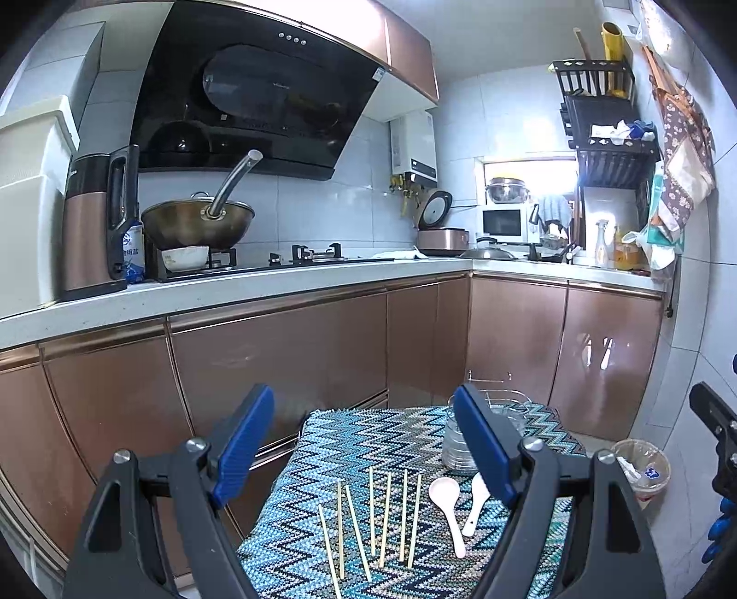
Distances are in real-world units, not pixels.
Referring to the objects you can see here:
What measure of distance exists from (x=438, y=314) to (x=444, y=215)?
1018 millimetres

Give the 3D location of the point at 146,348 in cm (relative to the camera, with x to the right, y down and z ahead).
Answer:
(-36.5, 6.4, 36.6)

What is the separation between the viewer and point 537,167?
138.7cm

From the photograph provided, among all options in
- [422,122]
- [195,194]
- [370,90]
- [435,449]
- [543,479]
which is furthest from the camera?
[422,122]

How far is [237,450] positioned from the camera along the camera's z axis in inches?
3.34

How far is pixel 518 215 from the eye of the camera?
1447mm

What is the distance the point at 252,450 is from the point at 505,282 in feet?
4.00

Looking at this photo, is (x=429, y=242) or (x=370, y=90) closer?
(x=370, y=90)

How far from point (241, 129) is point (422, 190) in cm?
125.7

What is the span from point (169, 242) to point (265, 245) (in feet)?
1.85

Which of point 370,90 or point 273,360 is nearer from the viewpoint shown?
point 273,360

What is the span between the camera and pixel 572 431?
0.94 m

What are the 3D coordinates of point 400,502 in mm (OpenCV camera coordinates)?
(57, 308, 378)

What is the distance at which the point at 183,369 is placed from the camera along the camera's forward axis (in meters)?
0.42

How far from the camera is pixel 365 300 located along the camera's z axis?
73.9cm

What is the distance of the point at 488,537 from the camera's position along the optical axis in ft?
0.91

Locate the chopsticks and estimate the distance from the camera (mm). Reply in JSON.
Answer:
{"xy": [372, 525], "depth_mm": 331}

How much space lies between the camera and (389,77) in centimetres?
94.2
